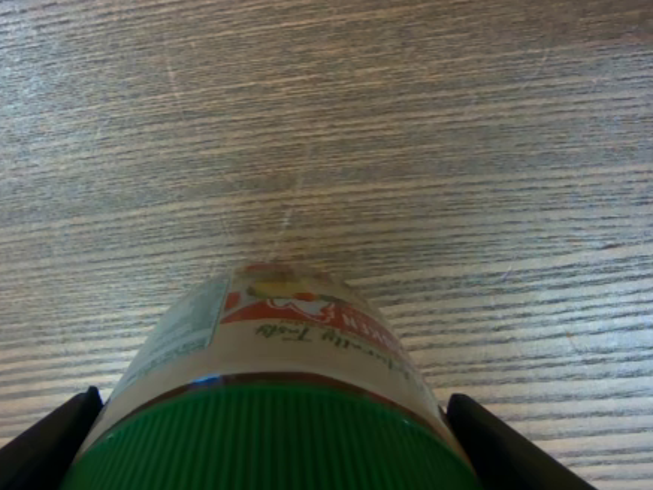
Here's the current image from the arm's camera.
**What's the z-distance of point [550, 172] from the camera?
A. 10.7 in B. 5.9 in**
B.

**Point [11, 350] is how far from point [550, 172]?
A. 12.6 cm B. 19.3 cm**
B.

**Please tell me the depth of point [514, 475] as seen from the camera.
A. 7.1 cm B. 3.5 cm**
A.

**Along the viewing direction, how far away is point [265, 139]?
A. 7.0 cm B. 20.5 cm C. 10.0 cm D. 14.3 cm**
D.

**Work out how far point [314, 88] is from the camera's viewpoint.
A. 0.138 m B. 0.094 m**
A.

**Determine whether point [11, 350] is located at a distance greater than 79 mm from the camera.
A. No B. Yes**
B.

